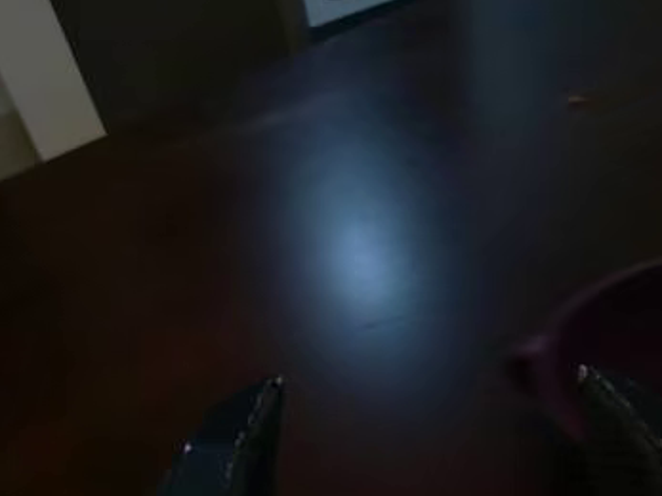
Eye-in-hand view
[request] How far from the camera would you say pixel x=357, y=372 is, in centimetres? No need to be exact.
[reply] 32 cm, roughly.
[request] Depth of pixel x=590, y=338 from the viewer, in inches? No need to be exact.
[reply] 11 in from the camera.
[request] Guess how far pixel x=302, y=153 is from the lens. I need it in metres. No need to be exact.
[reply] Maybe 0.49 m.
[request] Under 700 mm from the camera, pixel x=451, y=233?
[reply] Yes
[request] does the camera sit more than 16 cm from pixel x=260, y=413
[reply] No
